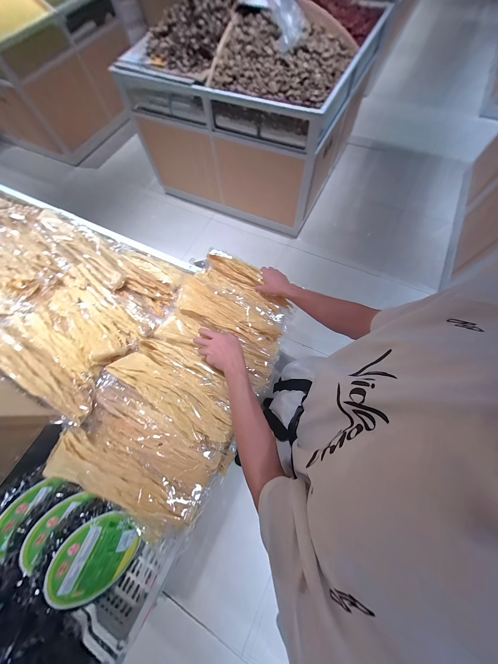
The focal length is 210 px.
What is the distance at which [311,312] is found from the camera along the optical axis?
571 millimetres

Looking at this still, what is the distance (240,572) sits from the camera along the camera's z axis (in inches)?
54.87

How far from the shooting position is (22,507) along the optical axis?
456mm

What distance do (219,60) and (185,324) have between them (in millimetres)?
1776

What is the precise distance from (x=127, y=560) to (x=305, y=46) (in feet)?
8.020

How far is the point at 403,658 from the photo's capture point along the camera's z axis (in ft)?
0.375

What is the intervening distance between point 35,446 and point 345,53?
2398 millimetres

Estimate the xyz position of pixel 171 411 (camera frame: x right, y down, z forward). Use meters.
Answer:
(-0.197, 0.203, 0.531)

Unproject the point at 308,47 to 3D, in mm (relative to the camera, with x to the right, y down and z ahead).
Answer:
(355, -1698, 1248)

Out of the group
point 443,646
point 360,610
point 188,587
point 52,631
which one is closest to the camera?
point 443,646

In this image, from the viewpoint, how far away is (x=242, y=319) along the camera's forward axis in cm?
62.7

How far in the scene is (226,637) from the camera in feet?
3.982

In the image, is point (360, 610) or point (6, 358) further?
point (6, 358)

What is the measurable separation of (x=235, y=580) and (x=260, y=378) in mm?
1676

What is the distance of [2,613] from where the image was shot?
1.437 ft

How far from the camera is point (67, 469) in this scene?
1.490ft

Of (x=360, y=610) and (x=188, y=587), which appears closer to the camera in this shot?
(x=360, y=610)

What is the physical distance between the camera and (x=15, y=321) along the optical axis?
0.606 m

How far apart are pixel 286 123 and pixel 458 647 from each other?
1.888 meters

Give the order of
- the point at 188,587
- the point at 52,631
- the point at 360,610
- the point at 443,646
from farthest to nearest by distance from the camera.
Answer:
the point at 188,587 → the point at 52,631 → the point at 360,610 → the point at 443,646

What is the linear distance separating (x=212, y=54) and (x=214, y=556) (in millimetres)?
3266

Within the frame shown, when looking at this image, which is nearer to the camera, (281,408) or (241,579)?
(281,408)

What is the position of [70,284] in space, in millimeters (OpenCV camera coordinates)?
(-600, -161, 702)
